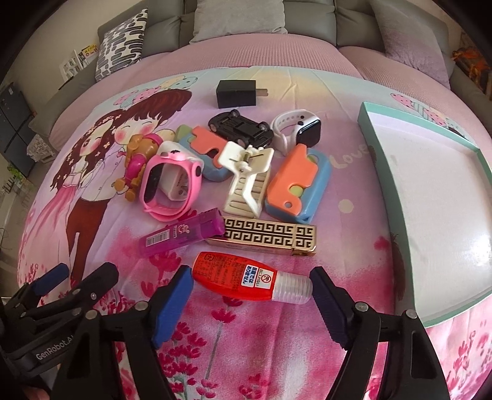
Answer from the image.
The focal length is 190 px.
Comparing closeness to the camera, which of these claims is accurate: the red glue bottle at (236, 277) is nearer or the white smartwatch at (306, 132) is nearer?
The red glue bottle is nearer

Sweeping your gaze up the frame from its lower edge, which would you notice first, the white smartwatch or the red glue bottle at (236, 277)?
The red glue bottle

If the camera moved only as far as the white smartwatch is away, would it still fall short of the red glue bottle at (236, 277)?
No

